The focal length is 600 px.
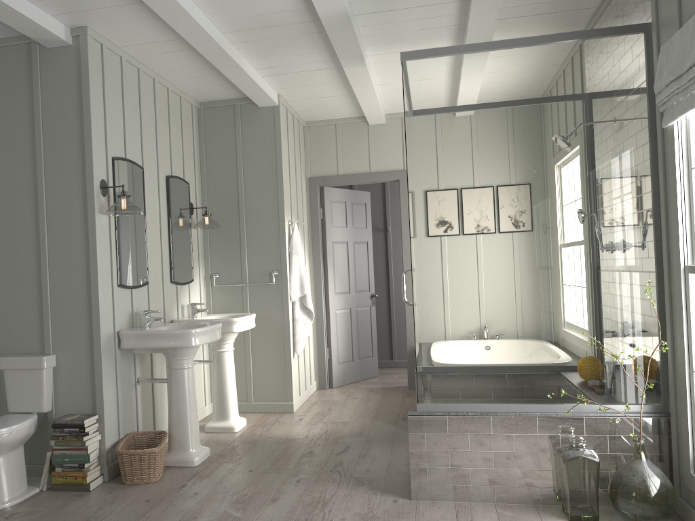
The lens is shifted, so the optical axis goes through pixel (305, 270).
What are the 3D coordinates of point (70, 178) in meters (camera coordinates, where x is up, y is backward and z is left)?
(0.57, -3.70, 1.45)

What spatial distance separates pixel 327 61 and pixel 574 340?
8.78ft

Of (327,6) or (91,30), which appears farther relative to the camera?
(91,30)

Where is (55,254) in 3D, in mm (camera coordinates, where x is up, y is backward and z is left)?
(94, -3725, 1549)

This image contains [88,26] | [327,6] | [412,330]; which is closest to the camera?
[327,6]

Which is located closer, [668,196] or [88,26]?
[668,196]

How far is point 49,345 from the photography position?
12.2 feet

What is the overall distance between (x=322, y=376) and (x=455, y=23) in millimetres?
3639

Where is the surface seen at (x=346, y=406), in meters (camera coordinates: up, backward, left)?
(-1.23, -5.40, -0.37)

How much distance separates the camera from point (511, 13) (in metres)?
3.75

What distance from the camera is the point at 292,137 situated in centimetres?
569

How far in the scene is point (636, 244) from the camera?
2946mm

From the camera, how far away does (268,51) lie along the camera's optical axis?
4.22 meters

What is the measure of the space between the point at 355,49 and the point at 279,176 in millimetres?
1518

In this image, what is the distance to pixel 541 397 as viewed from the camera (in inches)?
120

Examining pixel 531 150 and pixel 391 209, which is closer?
pixel 531 150

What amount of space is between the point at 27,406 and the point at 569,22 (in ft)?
13.9

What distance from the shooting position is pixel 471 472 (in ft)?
10.1

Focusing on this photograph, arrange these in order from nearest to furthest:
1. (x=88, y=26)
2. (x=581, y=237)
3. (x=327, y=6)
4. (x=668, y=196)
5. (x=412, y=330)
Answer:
(x=668, y=196)
(x=581, y=237)
(x=327, y=6)
(x=88, y=26)
(x=412, y=330)

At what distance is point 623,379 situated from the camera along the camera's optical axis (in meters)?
2.96

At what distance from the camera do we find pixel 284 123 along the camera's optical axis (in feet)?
17.8

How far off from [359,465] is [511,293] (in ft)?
4.86

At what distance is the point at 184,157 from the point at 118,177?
1166 mm
